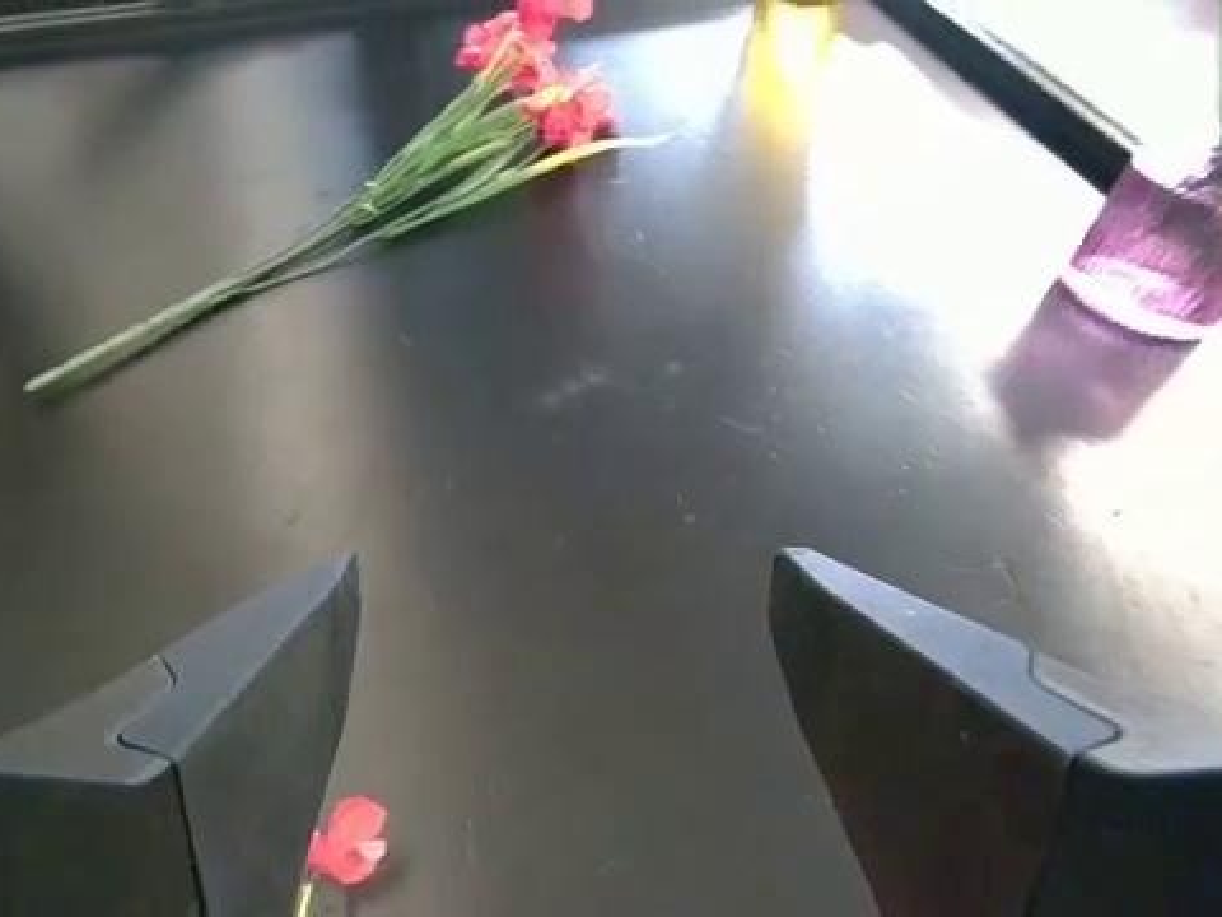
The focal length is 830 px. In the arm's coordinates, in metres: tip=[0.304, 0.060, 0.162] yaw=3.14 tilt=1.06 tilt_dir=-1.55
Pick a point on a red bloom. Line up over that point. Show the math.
Red bloom: at (347, 841)
Where the gripper would land: (564, 894)
Offset right in the image ≈ -0.062 m
Offset up in the image ≈ 0.013 m
Image right, in the arm's axes = (cos(yaw), sin(yaw)) = (cos(3.14), sin(3.14)) = (-1.000, 0.002)
Image up, in the arm's axes = (-sin(yaw), cos(yaw)) = (-0.002, -1.000)
Move = offset right × image right + offset up × image up = -0.062 × (-1.000, 0.002) + 0.013 × (-0.002, -1.000) = (0.062, -0.013) m
Target = tip + move = (0.304, 0.060) + (0.062, -0.013) = (0.366, 0.047) m
Distance to move = √(0.062² + (-0.013)²) = 0.063 m
Lined up already (within 0.02 m)? 0.063 ≥ 0.02, so no
